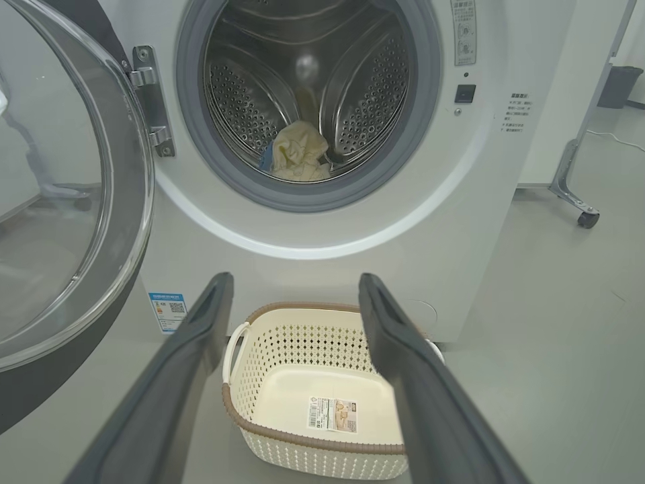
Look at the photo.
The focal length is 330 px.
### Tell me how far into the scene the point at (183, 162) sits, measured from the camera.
0.458 meters

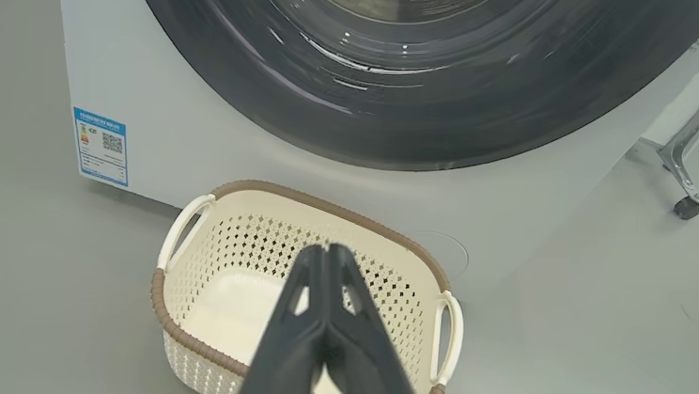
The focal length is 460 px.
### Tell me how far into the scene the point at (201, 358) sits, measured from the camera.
0.398 meters

